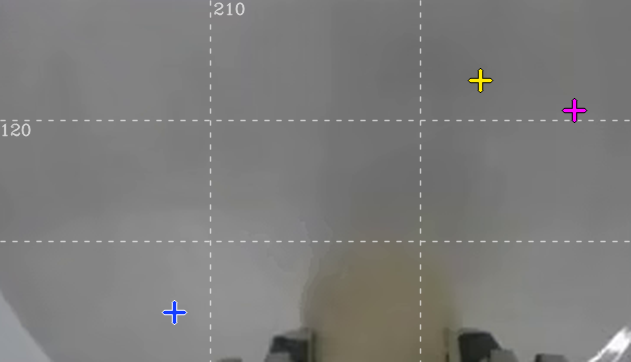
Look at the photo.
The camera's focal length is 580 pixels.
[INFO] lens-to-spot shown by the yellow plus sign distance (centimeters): 24.6
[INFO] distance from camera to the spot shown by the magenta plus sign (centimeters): 25.0
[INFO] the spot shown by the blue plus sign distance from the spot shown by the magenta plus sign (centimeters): 19.7
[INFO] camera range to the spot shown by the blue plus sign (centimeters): 24.8
